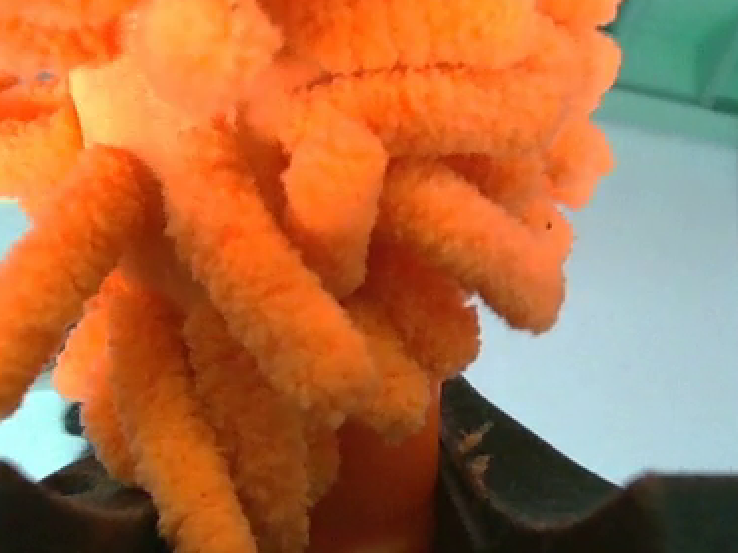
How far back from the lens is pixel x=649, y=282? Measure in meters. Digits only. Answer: 0.565
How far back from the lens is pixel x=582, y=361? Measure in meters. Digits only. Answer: 0.543
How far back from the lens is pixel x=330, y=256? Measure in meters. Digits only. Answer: 0.074
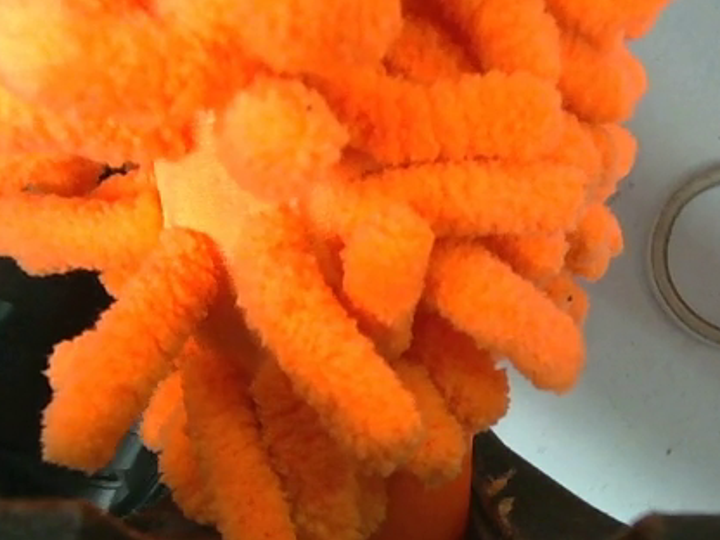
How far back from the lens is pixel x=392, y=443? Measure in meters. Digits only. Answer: 0.067
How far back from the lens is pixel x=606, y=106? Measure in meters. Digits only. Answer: 0.089
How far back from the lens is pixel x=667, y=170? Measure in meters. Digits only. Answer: 0.348
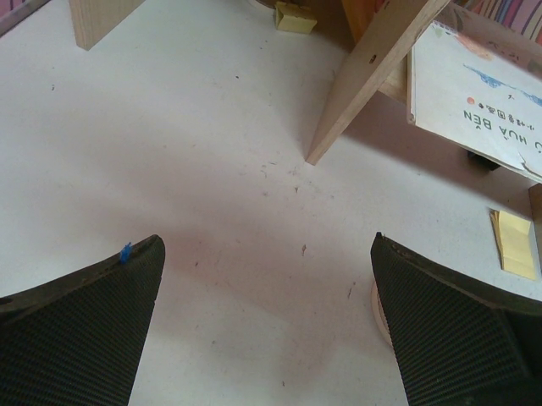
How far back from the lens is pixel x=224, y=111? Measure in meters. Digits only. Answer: 0.346
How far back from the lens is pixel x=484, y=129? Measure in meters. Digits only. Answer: 0.242
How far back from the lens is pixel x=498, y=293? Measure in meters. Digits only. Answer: 0.083
